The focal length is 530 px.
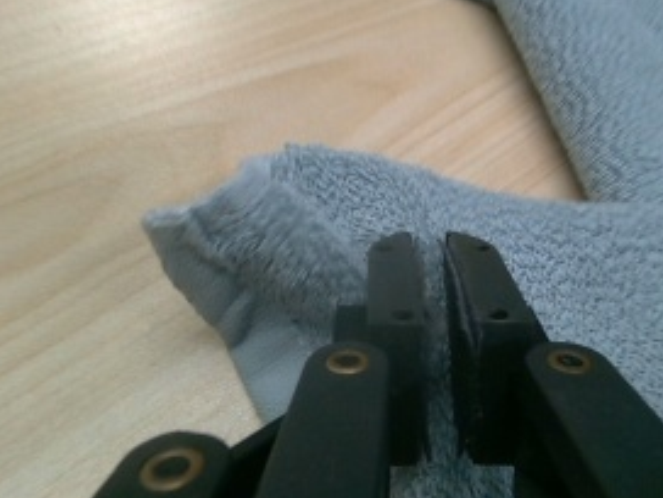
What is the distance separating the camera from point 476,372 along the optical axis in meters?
0.077

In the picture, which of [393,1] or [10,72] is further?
[393,1]

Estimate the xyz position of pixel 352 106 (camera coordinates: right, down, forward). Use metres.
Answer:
(0.007, -0.043, 0.159)

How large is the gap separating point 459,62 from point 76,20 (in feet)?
0.390

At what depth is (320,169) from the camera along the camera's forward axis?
122 mm

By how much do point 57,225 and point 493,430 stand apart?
108mm

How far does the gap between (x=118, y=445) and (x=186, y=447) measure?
0.058m

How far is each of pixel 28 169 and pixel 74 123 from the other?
17 mm

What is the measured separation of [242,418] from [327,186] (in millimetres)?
52

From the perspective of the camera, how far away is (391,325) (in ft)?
0.252

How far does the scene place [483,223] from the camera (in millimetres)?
134

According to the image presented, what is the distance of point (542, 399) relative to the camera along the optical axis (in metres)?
0.063

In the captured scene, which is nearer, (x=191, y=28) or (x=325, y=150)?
(x=325, y=150)

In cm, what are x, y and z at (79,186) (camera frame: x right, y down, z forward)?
(-6.2, -1.5, 13.6)

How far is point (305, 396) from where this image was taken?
65mm

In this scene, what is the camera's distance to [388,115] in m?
0.160

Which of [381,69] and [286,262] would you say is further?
[381,69]

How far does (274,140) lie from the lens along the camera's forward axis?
0.492 ft

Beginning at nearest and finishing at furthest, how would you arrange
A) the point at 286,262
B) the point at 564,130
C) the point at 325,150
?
the point at 286,262 < the point at 325,150 < the point at 564,130

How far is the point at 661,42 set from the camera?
19.1cm

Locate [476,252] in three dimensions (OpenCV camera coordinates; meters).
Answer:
(0.027, 0.001, 0.096)

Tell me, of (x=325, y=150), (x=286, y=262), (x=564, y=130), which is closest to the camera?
(x=286, y=262)

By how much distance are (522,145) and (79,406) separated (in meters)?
0.138
